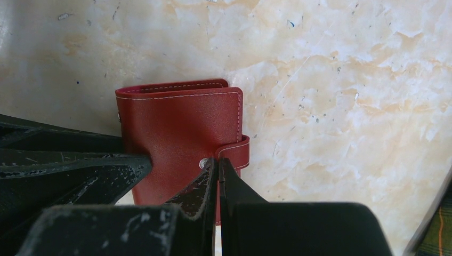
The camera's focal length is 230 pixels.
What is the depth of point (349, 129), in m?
0.20
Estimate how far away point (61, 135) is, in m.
0.12
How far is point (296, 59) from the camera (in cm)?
16.9
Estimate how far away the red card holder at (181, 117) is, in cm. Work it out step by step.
Actual span ≈ 7.5 cm
Opposite edges: (125, 148), (241, 131)
Span in the image = √((241 − 125)² + (148 − 131)²) = 117 px
Distance from the camera = focal length × actual span ÷ span in the image = 230 × 7.5 ÷ 117 = 14.7 cm
